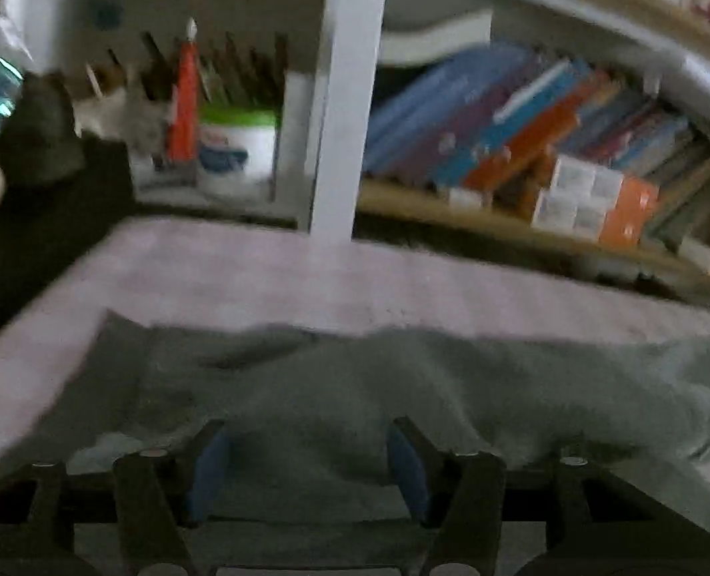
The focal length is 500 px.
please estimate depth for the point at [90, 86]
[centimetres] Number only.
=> 56.2
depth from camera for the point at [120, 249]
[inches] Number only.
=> 15.0
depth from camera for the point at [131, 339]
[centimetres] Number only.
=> 22.6
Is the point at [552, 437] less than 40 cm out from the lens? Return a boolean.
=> true
